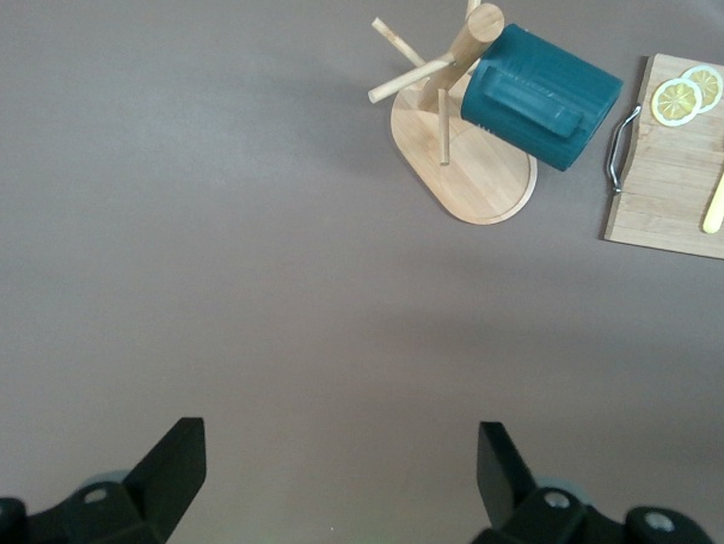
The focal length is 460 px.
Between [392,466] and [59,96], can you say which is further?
[392,466]

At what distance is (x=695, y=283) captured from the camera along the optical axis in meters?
0.64

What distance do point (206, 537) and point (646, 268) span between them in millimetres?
752

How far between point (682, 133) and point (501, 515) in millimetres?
645

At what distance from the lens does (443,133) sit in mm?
450

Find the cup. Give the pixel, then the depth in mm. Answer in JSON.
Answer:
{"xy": [541, 80], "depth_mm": 323}

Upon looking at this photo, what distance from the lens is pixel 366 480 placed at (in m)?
0.68

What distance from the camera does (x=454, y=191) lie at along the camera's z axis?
23.84 inches

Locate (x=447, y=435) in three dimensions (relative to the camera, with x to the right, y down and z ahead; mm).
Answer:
(125, 239, 672)

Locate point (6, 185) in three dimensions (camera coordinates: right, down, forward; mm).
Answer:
(-458, -111, 602)

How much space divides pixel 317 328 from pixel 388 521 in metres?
0.32

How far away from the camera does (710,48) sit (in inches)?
22.88

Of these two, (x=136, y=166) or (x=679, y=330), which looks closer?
(x=136, y=166)

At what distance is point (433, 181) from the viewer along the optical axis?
603 millimetres

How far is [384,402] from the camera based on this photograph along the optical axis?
2.169 feet

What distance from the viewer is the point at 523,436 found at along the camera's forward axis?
0.67 meters

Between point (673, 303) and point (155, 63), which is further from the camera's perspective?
point (673, 303)

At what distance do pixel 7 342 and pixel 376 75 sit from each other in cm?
61.2
